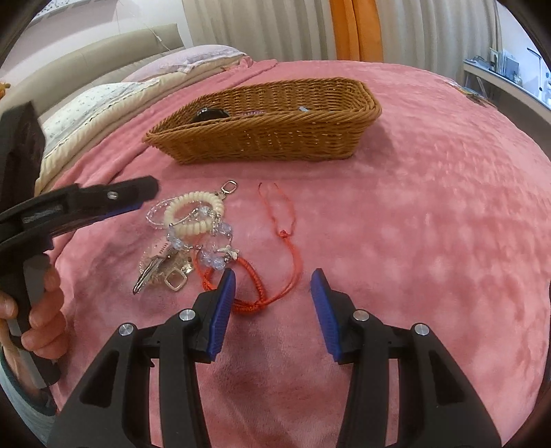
The spot at (194, 295) to the spot at (208, 380), how far in centimeters? 5.9 cm.
Say whether the basket near (269, 138) is located less than 10 cm from the camera that shot this. No.
Estimate how far from the lens the spot at (357, 271) is. (Unit: centimeters) 12.3 cm.
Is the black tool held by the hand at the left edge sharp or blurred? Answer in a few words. Somewhat blurred
i need the depth for the spot at (269, 243)
(Unit: centimeters) 15.1 cm.
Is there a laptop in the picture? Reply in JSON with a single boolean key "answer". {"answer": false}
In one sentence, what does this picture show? A black two-fingered gripper reaches over a pink cloth toward a small pile of bracelets and a red cord, with a wicker basket behind them and a hand holding a black object on the left.
